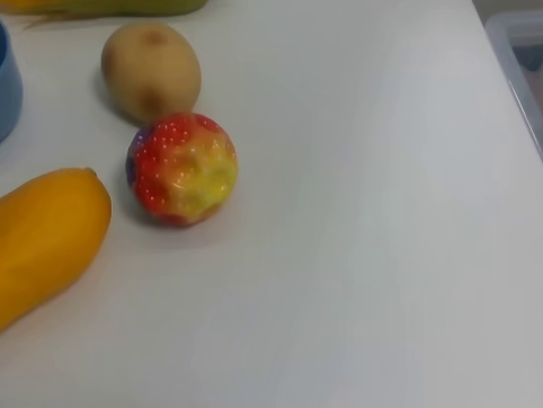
Input: Out of the spot at 172,269 and the spot at 89,7, which is closer in?
Output: The spot at 172,269.
Input: Between the spot at 395,170 and the spot at 172,269, what's the distance? In centimetres, please. Roughly is fine. Write numbers in words.
Output: Seventeen centimetres.
Input: What is the Euclidean distance between the spot at 277,358 and the spot at 24,395? In centimetres, please. Roughly is fine. Write numbers in words.
Output: Fourteen centimetres.
Input: Compared to the spot at 484,355, how much farther from the lens is the spot at 221,41? In centimetres, please. Roughly is fine. Write numbers in words.
Output: Fifteen centimetres.
Input: What's the depth to the spot at 395,170? In centimetres, please. Roughly is fine. Write numbers in words.
Output: Forty-seven centimetres.
